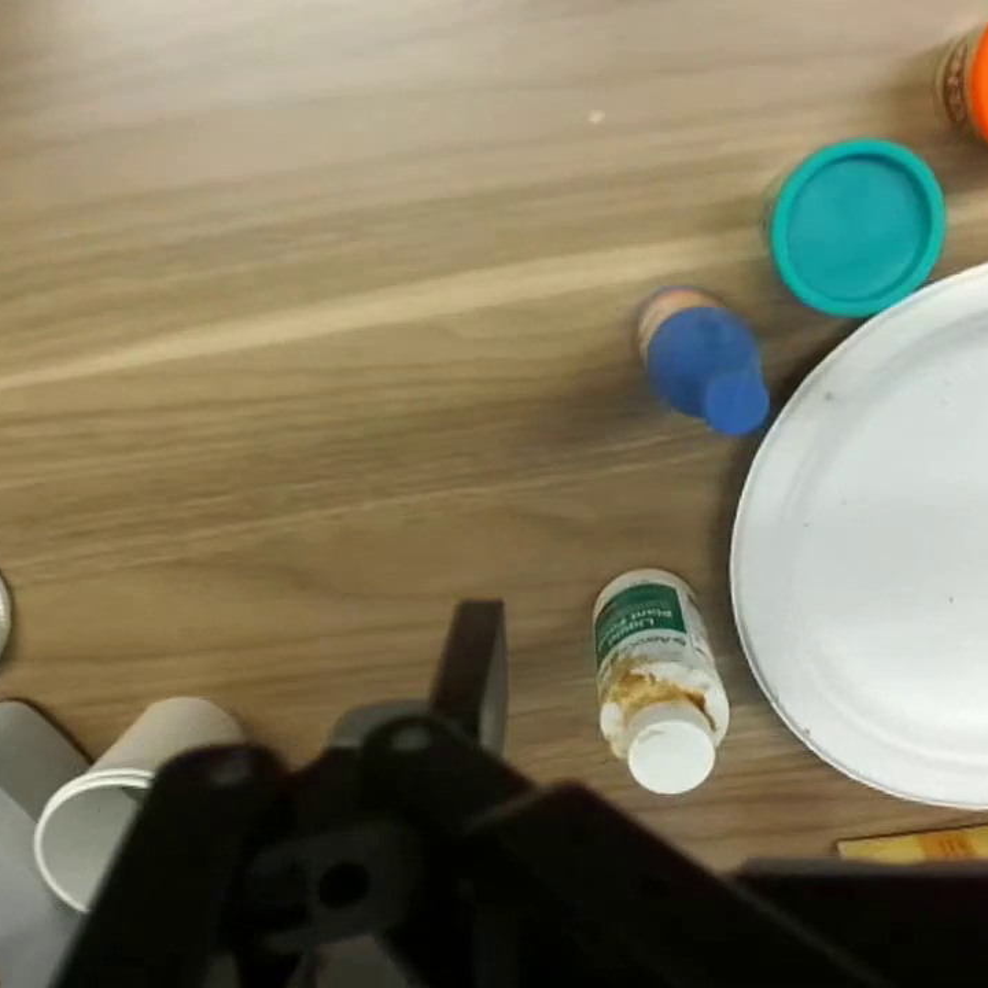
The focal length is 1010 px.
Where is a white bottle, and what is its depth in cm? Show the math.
Pixel: (659, 688)
Opposite edges: (598, 700), (714, 664)
Size in the image = √((714 - 598)² + (700 - 664)²) = 121 px
Physical size ≈ 3.8 cm
Distance = focal length × physical size / size in the image = 1010 × 3.8 / 121 = 31.7 cm
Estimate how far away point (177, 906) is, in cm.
8.8
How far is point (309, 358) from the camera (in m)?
0.352
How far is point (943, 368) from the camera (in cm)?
35.6
